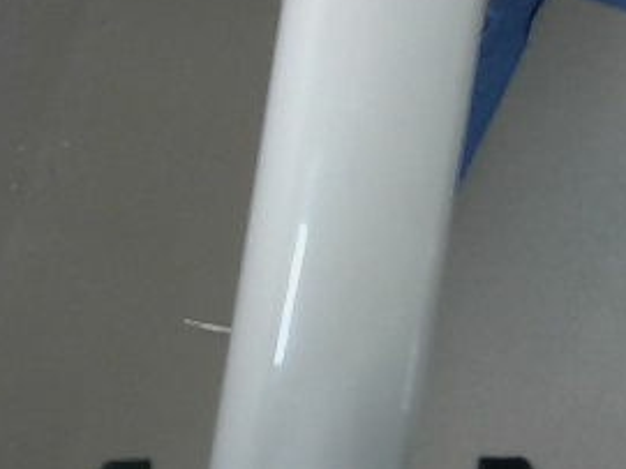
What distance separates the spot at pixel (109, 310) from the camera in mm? 209 millimetres
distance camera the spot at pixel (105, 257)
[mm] 203 millimetres
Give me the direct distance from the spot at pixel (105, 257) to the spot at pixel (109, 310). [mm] 12 millimetres
